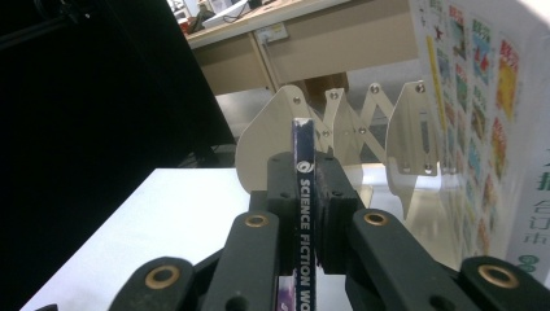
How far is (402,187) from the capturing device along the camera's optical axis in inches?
12.07

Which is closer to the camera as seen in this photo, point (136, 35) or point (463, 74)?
point (463, 74)

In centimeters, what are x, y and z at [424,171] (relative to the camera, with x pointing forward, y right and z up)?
(35.1, 18.7, -1.9)

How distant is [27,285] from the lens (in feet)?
3.516

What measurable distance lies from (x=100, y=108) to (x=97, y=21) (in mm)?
413

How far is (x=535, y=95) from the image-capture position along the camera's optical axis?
0.292 feet

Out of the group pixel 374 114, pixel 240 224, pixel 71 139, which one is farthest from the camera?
pixel 71 139

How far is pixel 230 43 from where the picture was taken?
5.455ft

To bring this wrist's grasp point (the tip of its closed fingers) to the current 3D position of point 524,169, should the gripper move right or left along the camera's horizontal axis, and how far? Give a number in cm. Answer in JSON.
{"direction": "right", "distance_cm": 8.0}

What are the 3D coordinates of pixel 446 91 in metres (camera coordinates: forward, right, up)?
(0.214, 0.132, 0.050)

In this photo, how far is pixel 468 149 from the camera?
0.605ft

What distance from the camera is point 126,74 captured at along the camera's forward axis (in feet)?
4.826

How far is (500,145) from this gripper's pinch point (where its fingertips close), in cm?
9.5

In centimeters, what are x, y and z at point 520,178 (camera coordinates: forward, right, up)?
(10.4, 9.1, -0.8)

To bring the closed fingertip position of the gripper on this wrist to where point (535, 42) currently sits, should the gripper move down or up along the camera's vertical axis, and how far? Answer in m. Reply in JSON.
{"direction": "up", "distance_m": 0.042}

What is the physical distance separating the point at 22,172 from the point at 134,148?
0.517 metres

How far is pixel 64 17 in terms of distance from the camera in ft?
3.899

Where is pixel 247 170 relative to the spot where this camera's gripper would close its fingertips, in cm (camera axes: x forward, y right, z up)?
(18.3, -3.8, -0.8)

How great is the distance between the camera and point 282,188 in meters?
0.082

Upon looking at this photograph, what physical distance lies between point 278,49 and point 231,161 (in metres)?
0.727

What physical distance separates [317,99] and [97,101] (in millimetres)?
1338

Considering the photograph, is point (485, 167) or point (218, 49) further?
point (218, 49)

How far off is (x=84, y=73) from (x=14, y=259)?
0.815 m

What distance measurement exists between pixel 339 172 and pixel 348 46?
1.509 m

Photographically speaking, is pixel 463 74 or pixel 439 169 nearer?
pixel 463 74

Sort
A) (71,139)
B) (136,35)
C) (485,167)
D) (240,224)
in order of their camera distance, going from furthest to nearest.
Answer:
(136,35), (71,139), (485,167), (240,224)

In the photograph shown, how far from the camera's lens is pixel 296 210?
0.079 meters
